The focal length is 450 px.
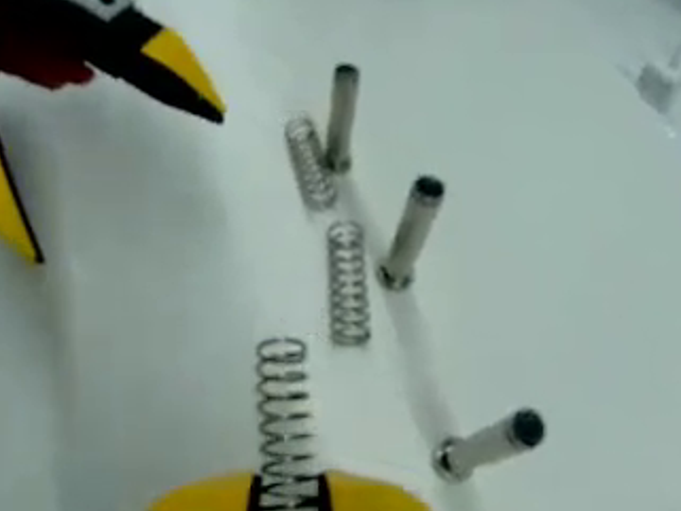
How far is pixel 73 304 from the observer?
167 millimetres

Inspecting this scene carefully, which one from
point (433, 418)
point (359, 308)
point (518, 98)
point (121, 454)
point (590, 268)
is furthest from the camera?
point (518, 98)

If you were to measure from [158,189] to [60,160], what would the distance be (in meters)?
0.070

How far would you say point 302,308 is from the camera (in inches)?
7.11

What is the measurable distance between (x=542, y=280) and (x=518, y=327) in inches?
1.25

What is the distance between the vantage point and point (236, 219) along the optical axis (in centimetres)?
20.2

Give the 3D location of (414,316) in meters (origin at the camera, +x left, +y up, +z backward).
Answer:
(-0.031, -0.026, -0.185)

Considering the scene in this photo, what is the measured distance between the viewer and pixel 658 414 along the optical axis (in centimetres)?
16.9

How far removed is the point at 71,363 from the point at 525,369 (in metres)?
0.190

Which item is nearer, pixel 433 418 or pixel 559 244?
pixel 433 418

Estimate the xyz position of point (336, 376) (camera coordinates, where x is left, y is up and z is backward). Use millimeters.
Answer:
(1, -46, -166)

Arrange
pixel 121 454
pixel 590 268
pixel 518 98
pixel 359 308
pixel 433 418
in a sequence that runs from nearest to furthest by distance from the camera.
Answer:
1. pixel 121 454
2. pixel 433 418
3. pixel 359 308
4. pixel 590 268
5. pixel 518 98

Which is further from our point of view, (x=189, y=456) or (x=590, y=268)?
(x=590, y=268)

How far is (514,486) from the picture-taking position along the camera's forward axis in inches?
5.83

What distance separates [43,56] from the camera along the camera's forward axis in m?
0.171

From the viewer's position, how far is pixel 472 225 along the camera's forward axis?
216 millimetres

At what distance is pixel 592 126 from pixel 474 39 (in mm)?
123

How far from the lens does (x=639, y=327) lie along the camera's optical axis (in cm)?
19.5

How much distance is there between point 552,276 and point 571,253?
2.3cm

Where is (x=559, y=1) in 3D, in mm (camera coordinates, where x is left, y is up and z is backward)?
(-286, 320, -451)

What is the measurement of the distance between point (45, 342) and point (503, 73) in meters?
0.344

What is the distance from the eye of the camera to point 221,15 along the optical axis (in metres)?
0.315
